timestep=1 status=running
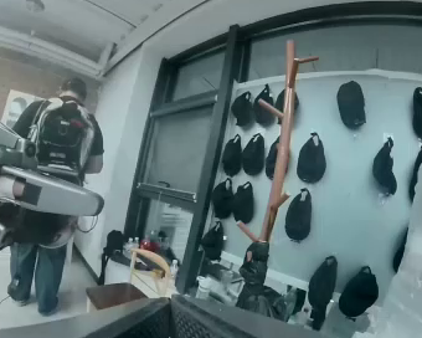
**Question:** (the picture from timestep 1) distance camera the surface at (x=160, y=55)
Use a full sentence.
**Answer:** The z-distance from the camera to the surface at (x=160, y=55) is 2.05 metres.

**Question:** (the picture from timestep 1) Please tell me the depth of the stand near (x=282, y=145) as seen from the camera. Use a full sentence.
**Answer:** The stand near (x=282, y=145) has a depth from the camera of 0.58 metres.

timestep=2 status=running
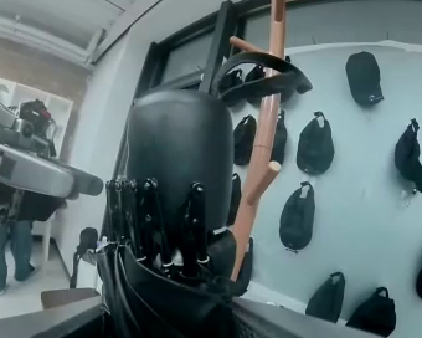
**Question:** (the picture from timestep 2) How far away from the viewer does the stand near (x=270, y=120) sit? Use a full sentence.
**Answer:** The stand near (x=270, y=120) lies at roughly 0.33 metres from the camera.

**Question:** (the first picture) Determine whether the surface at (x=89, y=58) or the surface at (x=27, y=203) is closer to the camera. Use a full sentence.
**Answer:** From the camera's viewpoint, the closer of the surface at (x=89, y=58) and the surface at (x=27, y=203) is the surface at (x=27, y=203).

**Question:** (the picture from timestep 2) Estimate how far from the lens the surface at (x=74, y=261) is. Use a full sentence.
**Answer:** The surface at (x=74, y=261) lies at roughly 1.20 metres from the camera.

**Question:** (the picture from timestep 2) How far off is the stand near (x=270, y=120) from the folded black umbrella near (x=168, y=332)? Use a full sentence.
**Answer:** The segment joining the folded black umbrella near (x=168, y=332) and the stand near (x=270, y=120) has a length of 0.33 metres.

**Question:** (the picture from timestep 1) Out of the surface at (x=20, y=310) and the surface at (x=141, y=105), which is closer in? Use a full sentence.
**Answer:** Comparing how far the surface at (x=20, y=310) and the surface at (x=141, y=105) are from the camera, the nearer is the surface at (x=20, y=310).

